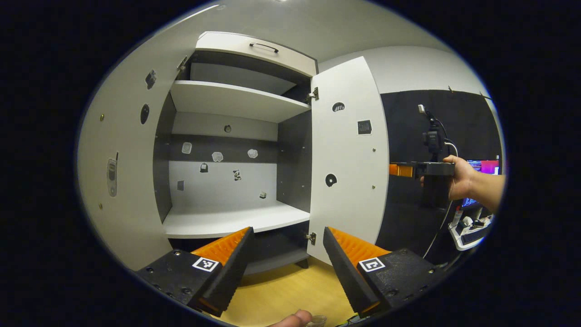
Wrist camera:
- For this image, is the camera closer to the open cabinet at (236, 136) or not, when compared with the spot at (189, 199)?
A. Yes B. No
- B
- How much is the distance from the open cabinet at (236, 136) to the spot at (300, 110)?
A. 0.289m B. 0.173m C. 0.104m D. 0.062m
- A
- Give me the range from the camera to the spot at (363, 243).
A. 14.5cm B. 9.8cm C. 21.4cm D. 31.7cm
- B
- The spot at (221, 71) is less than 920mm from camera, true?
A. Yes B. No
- A
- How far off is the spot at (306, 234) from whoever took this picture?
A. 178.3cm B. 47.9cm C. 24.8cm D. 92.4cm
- B
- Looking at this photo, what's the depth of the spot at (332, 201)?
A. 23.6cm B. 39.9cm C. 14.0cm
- B
